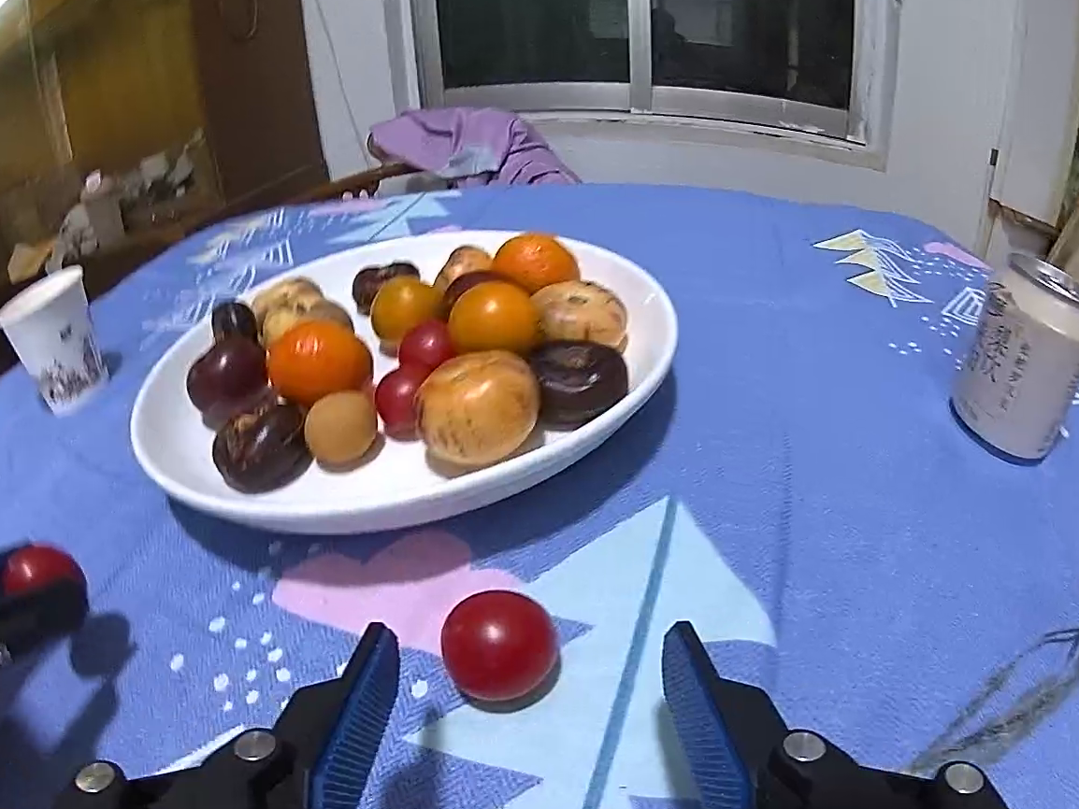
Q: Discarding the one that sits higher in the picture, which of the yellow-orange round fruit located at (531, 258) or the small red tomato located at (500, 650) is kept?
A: the small red tomato
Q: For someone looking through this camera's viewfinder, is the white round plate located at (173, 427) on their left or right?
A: left
